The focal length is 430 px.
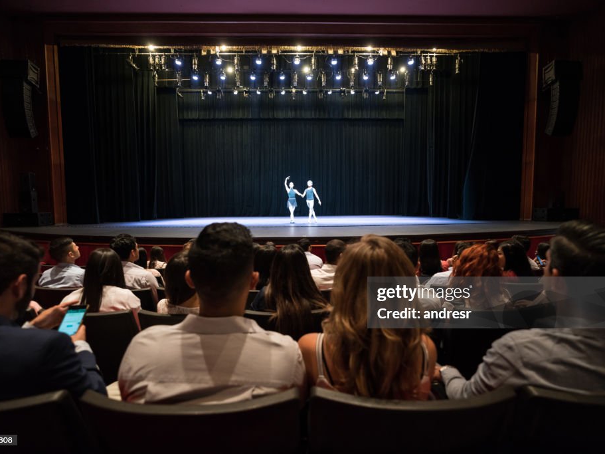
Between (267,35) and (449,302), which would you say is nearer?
(449,302)

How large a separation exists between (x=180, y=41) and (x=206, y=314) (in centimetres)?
925

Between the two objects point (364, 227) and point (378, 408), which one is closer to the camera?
point (378, 408)

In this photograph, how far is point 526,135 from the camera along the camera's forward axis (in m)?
10.3

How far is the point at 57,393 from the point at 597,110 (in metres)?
10.8

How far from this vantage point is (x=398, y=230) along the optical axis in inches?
322

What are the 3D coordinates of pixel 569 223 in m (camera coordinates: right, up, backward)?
(0.87, 0.01, -1.39)

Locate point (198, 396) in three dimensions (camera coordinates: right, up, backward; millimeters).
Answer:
(-291, -476, -1194)

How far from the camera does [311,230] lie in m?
8.28

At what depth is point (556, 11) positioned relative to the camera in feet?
29.2

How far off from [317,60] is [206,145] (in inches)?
184

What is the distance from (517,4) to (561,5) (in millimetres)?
937

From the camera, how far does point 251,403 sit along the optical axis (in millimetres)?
1044

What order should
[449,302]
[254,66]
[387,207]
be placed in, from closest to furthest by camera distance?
[449,302], [254,66], [387,207]

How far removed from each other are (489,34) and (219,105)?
784 centimetres

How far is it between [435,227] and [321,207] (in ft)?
19.5

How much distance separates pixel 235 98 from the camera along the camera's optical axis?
1343 cm

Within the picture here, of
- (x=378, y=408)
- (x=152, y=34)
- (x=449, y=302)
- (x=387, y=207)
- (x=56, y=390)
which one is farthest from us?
(x=387, y=207)

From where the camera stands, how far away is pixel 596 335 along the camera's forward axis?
1.21 m

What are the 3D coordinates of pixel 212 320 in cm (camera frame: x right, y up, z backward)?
(-26, -28, -125)

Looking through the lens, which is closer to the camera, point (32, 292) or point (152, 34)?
point (32, 292)

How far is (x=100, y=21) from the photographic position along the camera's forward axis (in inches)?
347

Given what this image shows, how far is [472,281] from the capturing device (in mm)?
2506
